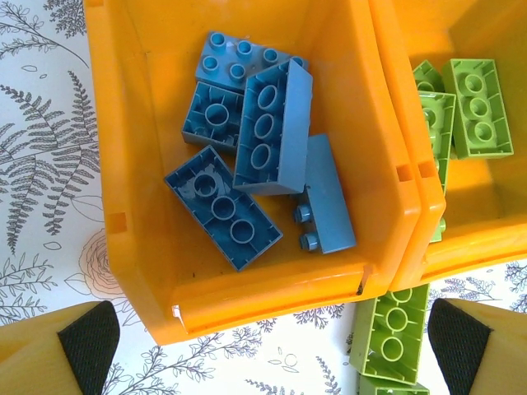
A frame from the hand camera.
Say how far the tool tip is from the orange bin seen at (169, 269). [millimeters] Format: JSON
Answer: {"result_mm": 83}
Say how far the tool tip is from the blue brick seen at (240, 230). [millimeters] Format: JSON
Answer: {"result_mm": 84}
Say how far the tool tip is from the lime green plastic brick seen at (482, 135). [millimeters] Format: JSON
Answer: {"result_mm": 188}
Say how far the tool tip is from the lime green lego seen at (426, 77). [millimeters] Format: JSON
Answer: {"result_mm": 198}
